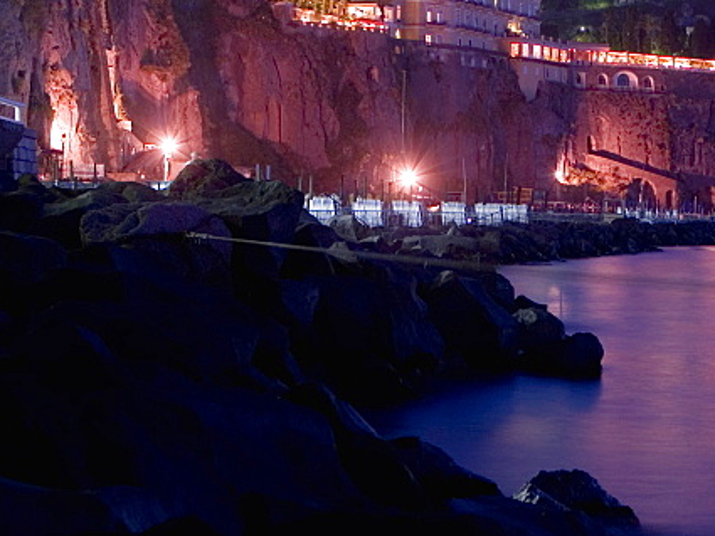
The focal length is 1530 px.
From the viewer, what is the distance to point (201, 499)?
7856 millimetres

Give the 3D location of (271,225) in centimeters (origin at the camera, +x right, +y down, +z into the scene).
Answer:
(-108, -54, 1963)

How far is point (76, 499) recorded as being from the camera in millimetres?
6496

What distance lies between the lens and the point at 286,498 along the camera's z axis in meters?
8.28

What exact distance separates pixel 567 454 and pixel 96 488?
1057 centimetres

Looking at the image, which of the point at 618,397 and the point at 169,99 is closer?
the point at 618,397

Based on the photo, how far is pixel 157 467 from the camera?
779 cm

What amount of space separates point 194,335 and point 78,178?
40296 mm

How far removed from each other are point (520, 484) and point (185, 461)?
754 cm

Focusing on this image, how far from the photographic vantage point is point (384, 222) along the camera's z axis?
7197 cm

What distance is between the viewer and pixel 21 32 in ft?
193

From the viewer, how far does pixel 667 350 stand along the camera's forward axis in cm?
2996

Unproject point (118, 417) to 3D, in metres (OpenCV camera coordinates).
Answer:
(-1.20, 0.75, 7.92)

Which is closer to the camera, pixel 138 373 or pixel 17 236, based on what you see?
pixel 138 373

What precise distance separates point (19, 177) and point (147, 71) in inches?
1955

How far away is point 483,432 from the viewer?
1791 cm

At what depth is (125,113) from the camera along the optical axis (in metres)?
71.4

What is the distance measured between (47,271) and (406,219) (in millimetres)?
61593

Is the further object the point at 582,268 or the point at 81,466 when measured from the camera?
the point at 582,268

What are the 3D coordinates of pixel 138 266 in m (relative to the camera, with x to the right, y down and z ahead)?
(-1.94, -0.02, 13.96)

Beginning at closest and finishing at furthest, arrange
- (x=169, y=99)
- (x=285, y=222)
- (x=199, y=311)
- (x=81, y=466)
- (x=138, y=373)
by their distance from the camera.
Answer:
1. (x=81, y=466)
2. (x=138, y=373)
3. (x=199, y=311)
4. (x=285, y=222)
5. (x=169, y=99)

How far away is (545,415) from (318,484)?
1116 cm

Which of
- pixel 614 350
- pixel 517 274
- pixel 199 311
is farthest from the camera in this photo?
pixel 517 274
